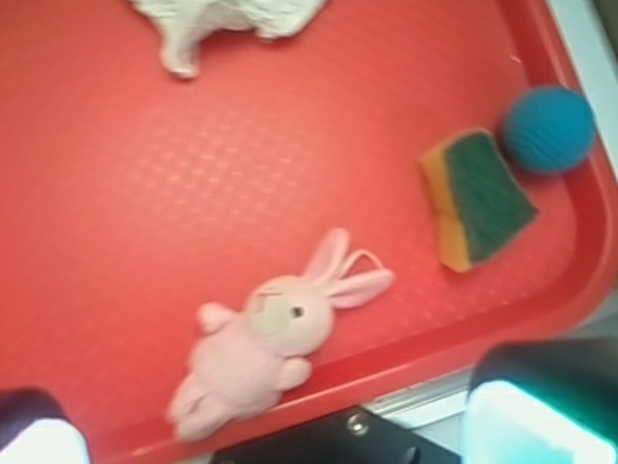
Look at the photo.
[request] If detections are sorted by top-left-origin y in descending order, which comes first, the sponge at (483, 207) or the teal ball?
[reply] the sponge
[request] If the photo is rotated 90 degrees clockwise, which ends up farther left: the sponge or the teal ball?
[reply] the sponge
[request] After a quarter turn to the left, which edge would the sponge be closer to, the top or bottom?
[reply] top
